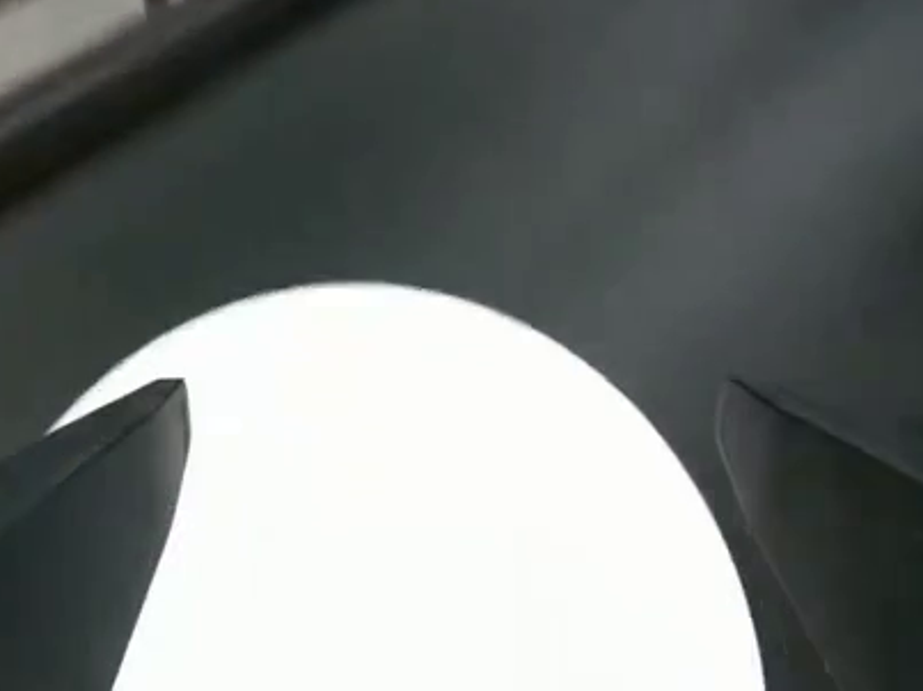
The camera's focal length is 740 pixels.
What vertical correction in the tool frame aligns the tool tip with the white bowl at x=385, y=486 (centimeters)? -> 5.7 down
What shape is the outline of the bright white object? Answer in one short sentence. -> Its visible outline is round.
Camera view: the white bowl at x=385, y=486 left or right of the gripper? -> left
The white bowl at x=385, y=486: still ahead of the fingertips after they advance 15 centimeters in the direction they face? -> nope
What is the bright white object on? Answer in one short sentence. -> The white object is on a dark grey surface.
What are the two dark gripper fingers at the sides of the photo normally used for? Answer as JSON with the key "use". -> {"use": "grasping and holding objects"}
